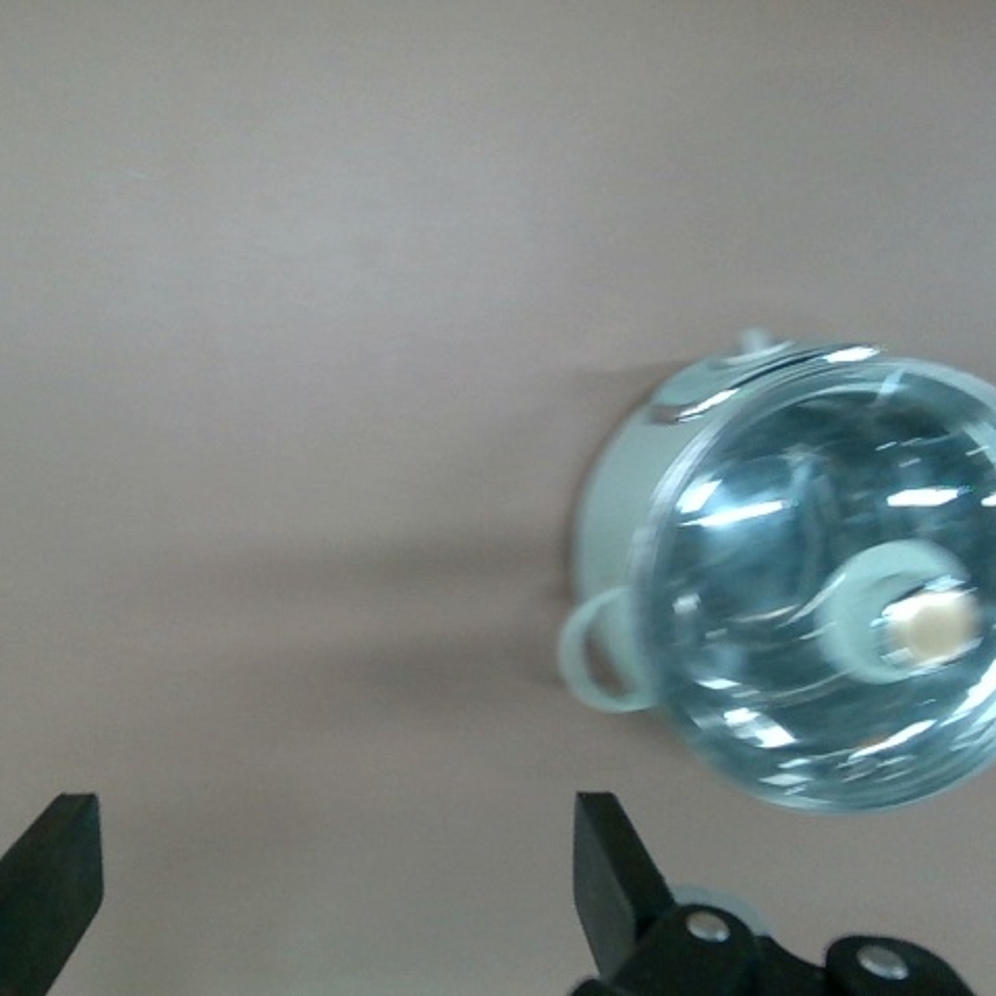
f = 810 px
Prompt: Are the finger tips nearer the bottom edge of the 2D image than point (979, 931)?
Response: no

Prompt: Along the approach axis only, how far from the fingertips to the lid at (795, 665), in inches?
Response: 13.2

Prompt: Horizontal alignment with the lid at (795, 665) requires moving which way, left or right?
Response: right

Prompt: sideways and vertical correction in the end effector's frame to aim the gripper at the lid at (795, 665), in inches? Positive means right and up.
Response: (10.4, -2.6)

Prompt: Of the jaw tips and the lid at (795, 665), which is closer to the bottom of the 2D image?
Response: the jaw tips

